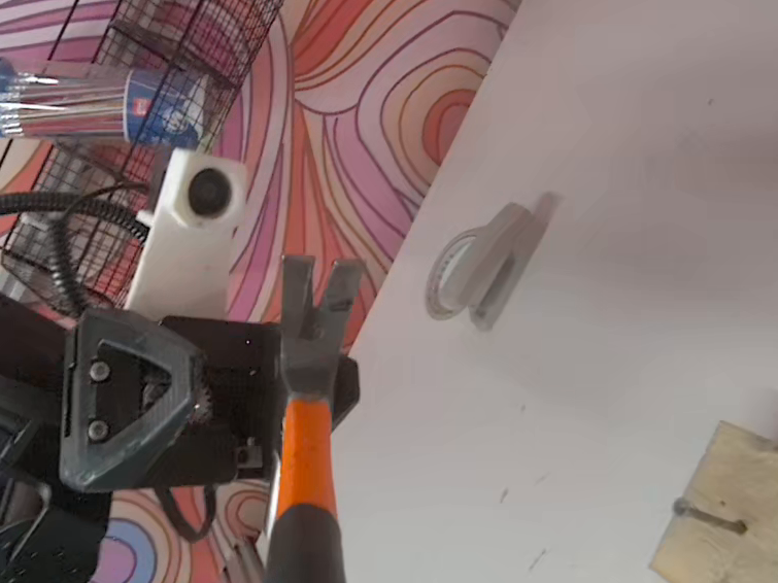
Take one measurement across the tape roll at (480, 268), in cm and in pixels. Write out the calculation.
Real size ≈ 10.9 cm
Edges: (450, 318), (514, 203)
Size in pixels = √((514 - 450)² + (318 - 203)²) = 132 px
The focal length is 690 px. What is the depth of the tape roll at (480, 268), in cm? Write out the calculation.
Distance from the camera = focal length × real size / size in pixels = 690 × 10.9 / 132 = 57.0 cm
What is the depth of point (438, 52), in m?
0.825
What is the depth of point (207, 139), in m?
0.614
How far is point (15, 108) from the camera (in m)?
0.606
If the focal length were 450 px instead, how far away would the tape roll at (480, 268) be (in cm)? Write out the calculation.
Distance from the camera = focal length × real size / size in pixels = 450 × 10.9 / 132 = 37.2 cm
